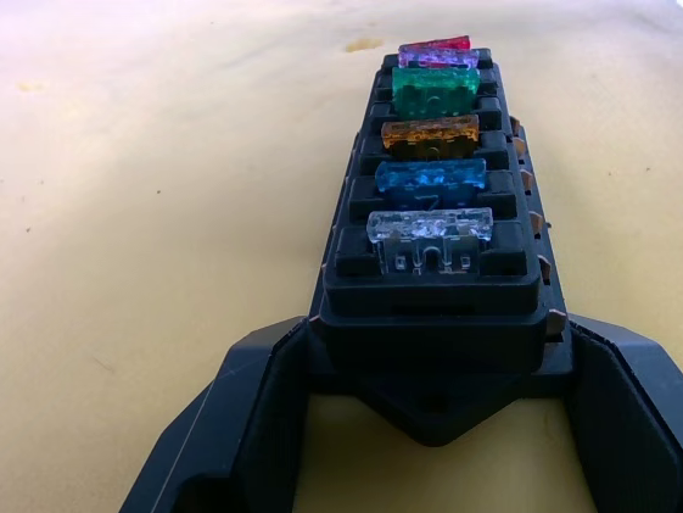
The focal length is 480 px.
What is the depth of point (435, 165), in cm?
10.1
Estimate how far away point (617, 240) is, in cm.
12.2
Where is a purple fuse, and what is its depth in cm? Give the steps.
Pixel: (431, 57)
Edge pixels: (398, 57), (477, 57)
Span in pixels = 477 - 398 = 79 px
Real span ~ 2.2 cm
Distance = focal length * real span / span in pixels = 480 * 2.2 / 79 = 13.4 cm
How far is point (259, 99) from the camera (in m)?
0.198
